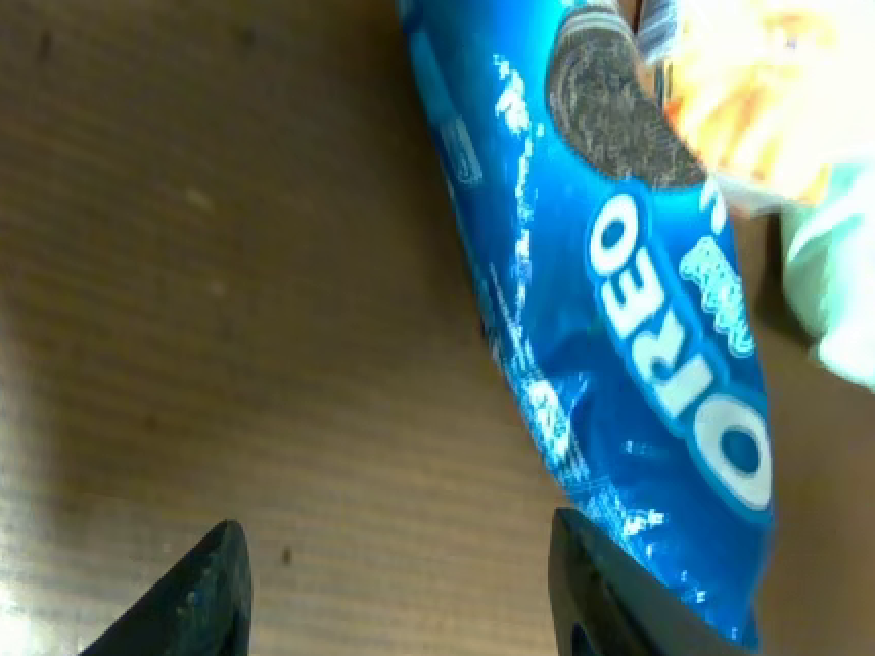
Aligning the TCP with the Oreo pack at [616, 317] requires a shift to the right.
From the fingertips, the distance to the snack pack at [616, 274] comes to 3 inches.
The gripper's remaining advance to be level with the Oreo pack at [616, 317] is 2 inches.
